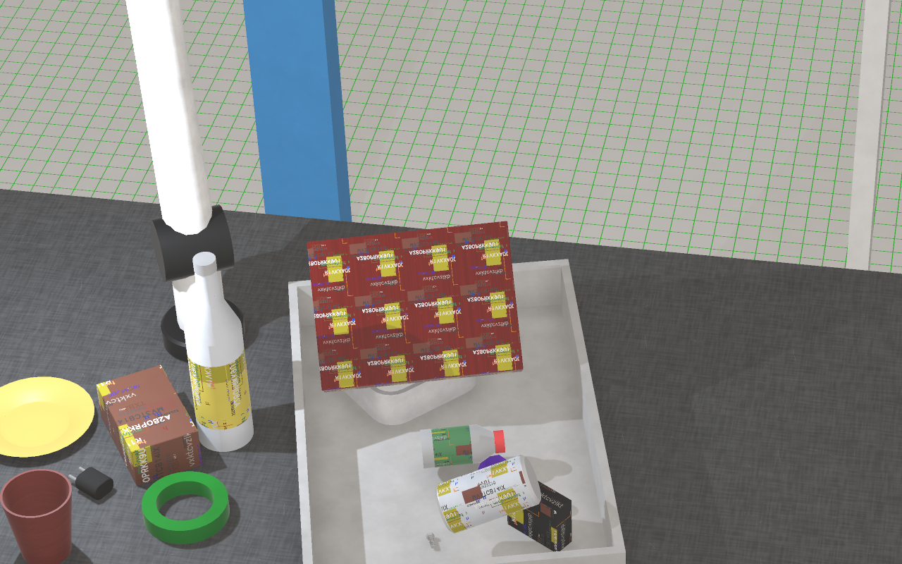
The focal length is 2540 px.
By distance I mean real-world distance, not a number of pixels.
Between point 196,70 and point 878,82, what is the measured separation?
6.715 ft

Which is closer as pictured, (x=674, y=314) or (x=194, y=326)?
(x=194, y=326)

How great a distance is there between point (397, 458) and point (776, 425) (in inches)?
20.23

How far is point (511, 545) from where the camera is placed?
10.723 ft

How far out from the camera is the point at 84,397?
3511 mm

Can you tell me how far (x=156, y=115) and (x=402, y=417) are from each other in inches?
20.76

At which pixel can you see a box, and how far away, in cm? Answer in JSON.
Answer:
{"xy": [149, 425], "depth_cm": 339.1}

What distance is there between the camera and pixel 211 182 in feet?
17.910

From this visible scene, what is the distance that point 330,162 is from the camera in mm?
5098

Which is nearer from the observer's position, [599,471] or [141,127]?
[599,471]

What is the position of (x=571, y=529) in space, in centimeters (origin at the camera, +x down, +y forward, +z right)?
(32.1, 328.7, 15.6)

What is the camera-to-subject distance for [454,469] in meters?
3.387

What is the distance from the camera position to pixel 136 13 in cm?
334.0

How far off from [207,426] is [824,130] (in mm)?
2453

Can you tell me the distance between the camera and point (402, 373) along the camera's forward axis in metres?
3.400

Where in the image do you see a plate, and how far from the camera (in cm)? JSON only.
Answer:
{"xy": [42, 415], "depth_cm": 350.4}

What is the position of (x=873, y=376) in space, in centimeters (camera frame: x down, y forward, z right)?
(13.0, 350.7, 58.4)

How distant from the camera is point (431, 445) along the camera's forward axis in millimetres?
3333

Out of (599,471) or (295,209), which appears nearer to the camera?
(599,471)
